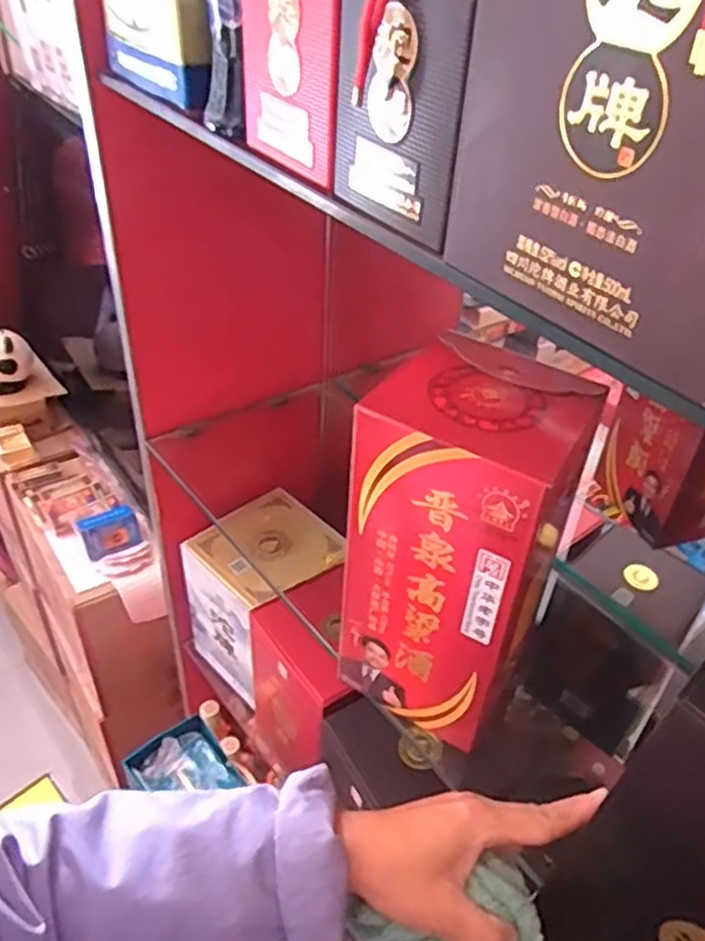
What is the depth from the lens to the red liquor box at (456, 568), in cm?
51.4
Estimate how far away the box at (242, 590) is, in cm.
96.7
